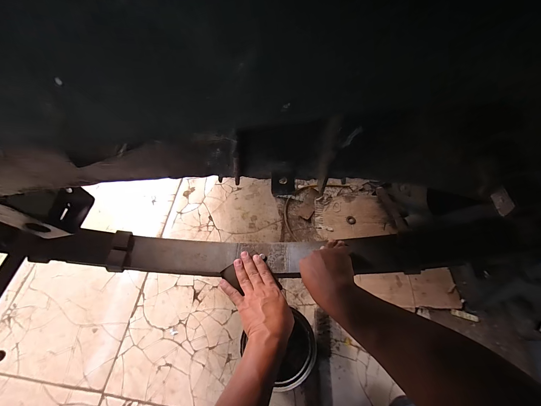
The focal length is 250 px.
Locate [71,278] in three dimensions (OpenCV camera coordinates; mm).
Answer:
(-621, 237, 787)

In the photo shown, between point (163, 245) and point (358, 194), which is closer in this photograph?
point (163, 245)

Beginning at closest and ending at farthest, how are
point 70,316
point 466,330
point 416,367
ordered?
point 416,367 → point 466,330 → point 70,316

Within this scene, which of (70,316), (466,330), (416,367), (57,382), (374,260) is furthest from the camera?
(70,316)

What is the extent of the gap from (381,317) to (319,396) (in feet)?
1.374

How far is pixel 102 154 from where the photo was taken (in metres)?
0.128

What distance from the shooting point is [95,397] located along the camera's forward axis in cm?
62.5

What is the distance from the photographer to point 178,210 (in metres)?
0.889

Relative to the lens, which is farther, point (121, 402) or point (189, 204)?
point (189, 204)

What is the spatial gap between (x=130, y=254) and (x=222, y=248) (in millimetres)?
168

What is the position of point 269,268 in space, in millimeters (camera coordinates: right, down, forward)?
(-1, 127, 483)

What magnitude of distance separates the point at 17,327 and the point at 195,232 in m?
0.572

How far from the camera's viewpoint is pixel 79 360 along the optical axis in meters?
0.683

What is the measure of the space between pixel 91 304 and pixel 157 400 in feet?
1.119

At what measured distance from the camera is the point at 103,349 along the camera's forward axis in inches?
27.20

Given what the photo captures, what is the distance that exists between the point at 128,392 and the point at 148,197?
593 millimetres

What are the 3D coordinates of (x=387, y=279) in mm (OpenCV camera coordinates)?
(323, 213, 684)

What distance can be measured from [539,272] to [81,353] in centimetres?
115.4

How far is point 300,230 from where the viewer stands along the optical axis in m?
0.789

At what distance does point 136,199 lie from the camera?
93.2 centimetres

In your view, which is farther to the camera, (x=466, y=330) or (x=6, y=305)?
(x=6, y=305)

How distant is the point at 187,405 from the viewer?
1.948 feet

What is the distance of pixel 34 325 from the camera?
2.477 ft
